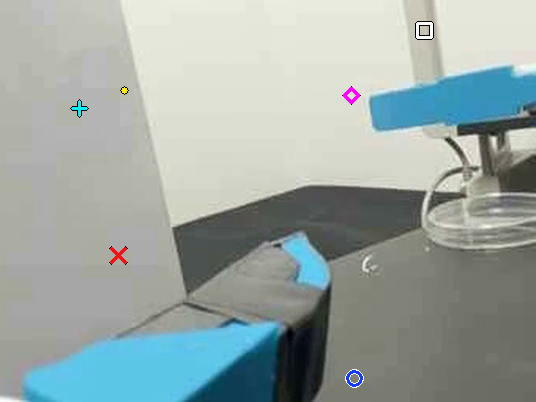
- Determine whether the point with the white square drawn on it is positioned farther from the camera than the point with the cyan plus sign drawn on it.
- Yes.
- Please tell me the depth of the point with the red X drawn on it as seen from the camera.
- 0.39 metres.
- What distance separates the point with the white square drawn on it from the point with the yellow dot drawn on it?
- 0.28 metres.
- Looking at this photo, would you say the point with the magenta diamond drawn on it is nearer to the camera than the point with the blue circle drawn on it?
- No.
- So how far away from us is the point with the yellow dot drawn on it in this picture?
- 0.39 metres.
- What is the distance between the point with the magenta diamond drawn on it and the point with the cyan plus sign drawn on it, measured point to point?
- 0.75 metres.
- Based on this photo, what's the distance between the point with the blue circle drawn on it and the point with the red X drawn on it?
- 0.17 metres.
